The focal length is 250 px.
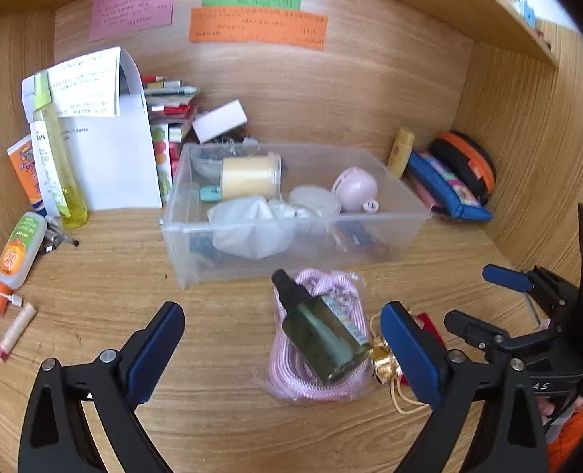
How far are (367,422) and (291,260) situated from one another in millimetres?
160

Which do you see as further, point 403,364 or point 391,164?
point 391,164

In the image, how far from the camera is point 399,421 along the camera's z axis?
5.58 inches

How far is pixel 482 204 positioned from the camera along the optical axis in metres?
0.35

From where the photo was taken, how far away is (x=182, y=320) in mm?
99

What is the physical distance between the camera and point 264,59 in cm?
30.5

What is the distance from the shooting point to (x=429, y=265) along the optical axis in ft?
0.93

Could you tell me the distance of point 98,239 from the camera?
0.780ft

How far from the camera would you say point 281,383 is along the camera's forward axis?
0.15 meters

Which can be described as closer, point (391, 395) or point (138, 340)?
point (138, 340)

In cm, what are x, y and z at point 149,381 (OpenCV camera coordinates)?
(-4.8, 5.0, 6.4)

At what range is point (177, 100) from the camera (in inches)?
9.20

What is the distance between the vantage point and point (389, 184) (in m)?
0.30

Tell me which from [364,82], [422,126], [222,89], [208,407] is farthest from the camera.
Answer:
[422,126]

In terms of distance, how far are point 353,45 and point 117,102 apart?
353 millimetres

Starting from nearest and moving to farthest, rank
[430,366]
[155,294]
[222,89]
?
[430,366]
[155,294]
[222,89]

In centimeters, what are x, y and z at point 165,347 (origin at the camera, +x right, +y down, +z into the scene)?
(-4.9, 4.3, 8.0)

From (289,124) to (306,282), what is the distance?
0.29 metres

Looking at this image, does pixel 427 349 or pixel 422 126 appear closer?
pixel 427 349

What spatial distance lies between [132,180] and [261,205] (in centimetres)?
18.8

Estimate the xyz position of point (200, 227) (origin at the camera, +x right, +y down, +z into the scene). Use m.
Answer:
(-0.066, -0.007, 0.170)

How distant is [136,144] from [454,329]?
0.36m

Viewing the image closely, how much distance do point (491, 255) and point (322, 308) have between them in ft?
1.19
